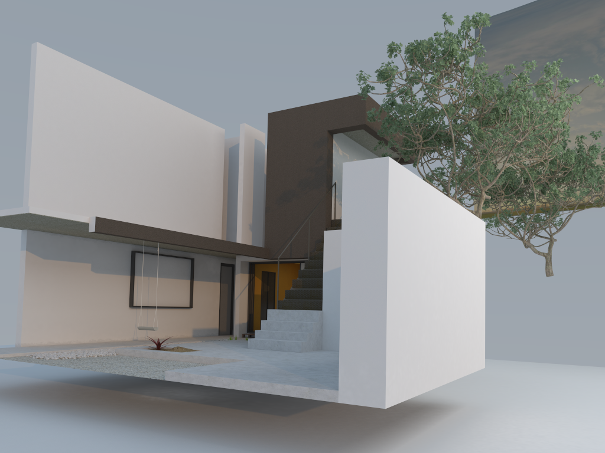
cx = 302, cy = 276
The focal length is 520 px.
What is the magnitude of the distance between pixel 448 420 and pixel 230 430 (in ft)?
10.2

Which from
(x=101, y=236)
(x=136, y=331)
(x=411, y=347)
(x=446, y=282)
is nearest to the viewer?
(x=411, y=347)

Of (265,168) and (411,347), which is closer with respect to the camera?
(411,347)

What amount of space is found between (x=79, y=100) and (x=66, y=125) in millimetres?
669

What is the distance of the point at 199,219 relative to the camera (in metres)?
13.8

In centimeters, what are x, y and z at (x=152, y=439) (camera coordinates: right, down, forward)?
(-172, 188, 597)

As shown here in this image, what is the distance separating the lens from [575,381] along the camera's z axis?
38.5 feet

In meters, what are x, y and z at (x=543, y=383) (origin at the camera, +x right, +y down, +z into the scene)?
(5.27, 2.35, 11.41)

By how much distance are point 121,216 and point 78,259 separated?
1.48 meters

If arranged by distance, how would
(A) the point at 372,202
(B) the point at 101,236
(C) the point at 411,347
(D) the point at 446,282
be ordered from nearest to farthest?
(A) the point at 372,202 → (C) the point at 411,347 → (D) the point at 446,282 → (B) the point at 101,236

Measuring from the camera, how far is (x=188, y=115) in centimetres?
1346

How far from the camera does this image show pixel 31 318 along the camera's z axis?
980 centimetres

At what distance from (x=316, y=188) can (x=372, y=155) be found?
10.1 ft

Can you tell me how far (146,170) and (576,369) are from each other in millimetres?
12420

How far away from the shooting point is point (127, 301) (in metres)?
11.7

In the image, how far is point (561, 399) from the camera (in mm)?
9321

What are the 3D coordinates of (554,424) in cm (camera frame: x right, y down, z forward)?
(351, 207, 726)

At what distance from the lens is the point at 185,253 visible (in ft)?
43.7

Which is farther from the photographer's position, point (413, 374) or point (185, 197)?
point (185, 197)

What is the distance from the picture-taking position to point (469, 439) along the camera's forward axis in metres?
6.33

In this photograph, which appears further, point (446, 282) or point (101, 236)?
point (101, 236)

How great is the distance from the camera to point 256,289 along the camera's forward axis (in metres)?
14.5

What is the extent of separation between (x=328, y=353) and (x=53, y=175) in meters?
6.37
